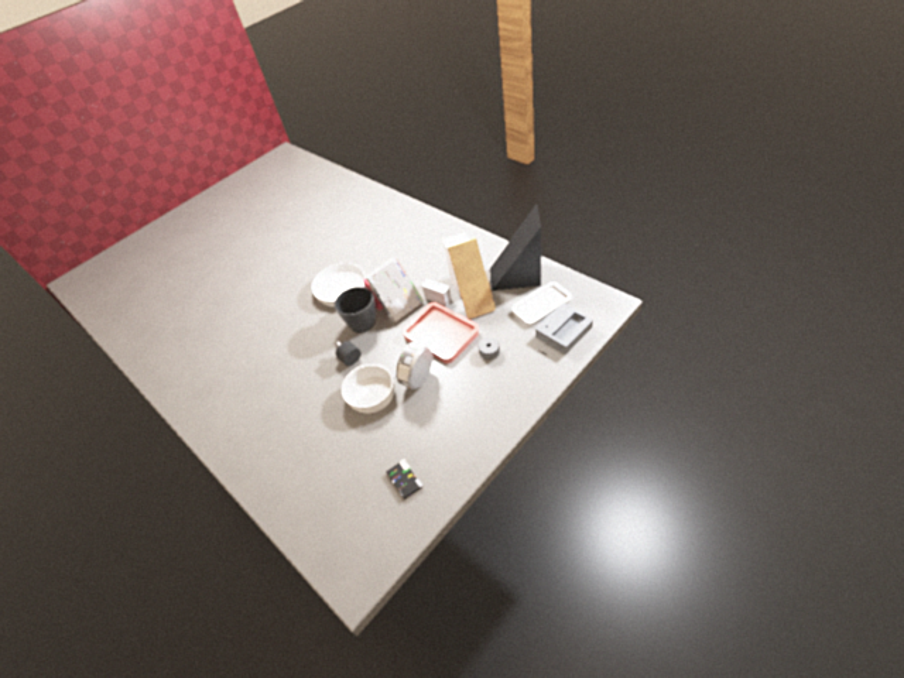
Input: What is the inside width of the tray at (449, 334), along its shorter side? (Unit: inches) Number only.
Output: 4
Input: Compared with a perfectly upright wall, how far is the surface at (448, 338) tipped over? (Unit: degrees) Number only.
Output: 90
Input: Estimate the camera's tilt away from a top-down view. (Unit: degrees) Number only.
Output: 41
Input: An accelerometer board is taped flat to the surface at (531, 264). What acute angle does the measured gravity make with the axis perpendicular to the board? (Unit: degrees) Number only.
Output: 90
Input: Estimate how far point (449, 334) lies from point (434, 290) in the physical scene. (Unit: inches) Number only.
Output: 4
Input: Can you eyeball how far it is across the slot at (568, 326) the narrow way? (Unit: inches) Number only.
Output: 1
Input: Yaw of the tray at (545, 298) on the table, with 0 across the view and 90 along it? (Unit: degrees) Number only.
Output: 34
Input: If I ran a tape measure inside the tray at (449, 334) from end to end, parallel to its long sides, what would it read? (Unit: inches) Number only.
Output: 5
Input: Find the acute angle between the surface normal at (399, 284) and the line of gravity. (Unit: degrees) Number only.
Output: 57
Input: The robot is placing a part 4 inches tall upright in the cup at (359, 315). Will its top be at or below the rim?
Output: Nope
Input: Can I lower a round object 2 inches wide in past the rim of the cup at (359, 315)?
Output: Yep
